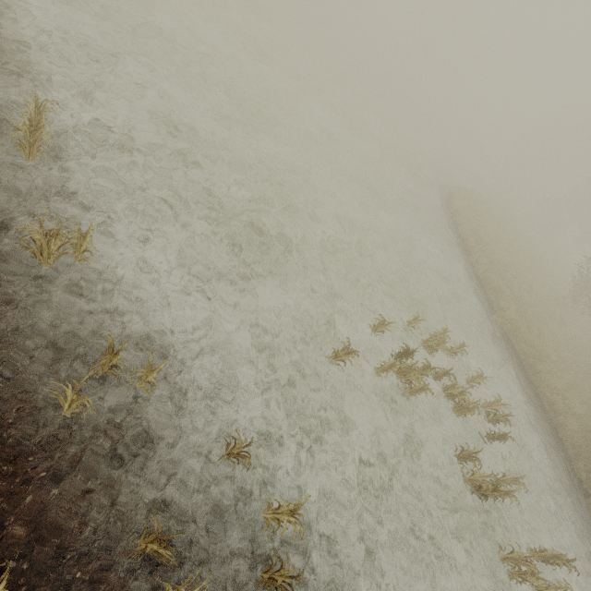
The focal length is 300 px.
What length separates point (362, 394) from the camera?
5883 mm

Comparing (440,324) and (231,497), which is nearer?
(231,497)

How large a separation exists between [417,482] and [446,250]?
10514 mm

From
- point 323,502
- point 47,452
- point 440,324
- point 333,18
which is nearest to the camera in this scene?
point 47,452

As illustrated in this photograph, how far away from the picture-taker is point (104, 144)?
5043mm

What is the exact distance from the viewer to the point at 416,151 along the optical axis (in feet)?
68.3

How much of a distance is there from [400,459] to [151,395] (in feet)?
15.3

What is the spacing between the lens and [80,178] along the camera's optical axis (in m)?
4.43

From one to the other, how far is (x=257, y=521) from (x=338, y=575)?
140cm

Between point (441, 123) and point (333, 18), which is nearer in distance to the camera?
point (333, 18)

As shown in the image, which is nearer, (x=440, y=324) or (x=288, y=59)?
(x=440, y=324)

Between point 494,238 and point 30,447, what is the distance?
2282cm

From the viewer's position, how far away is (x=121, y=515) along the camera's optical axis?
283 centimetres

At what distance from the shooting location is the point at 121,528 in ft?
9.15

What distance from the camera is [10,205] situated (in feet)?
11.9

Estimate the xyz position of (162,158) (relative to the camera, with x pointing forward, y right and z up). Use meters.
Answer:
(5.77, -2.61, 2.68)

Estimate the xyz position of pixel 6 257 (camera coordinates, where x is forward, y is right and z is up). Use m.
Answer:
(3.32, -3.25, 0.43)

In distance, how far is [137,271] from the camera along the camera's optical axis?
4.25m

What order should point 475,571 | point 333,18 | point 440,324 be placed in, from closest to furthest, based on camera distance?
point 475,571 → point 440,324 → point 333,18

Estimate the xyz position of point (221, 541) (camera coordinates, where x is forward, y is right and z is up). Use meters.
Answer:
(3.24, -0.82, -2.70)
